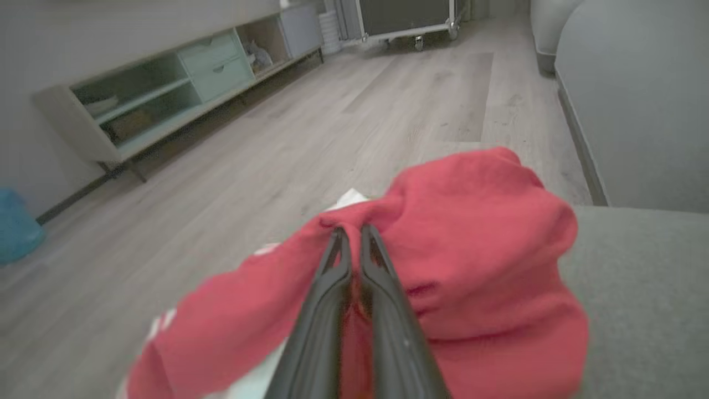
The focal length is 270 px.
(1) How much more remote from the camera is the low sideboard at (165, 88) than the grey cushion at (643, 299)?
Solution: Something like 126 cm.
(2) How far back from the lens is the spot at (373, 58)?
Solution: Roughly 225 cm.
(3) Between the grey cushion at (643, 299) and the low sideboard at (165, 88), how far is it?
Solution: approx 184 cm
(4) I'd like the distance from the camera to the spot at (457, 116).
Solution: I'd say 116 cm.
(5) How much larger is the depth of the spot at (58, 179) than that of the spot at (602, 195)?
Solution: Looks like 76 cm.
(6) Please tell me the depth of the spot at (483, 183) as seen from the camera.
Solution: I'd estimate 13 cm.
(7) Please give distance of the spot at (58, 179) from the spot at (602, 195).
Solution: 210 cm
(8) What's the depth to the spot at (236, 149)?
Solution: 141 cm.
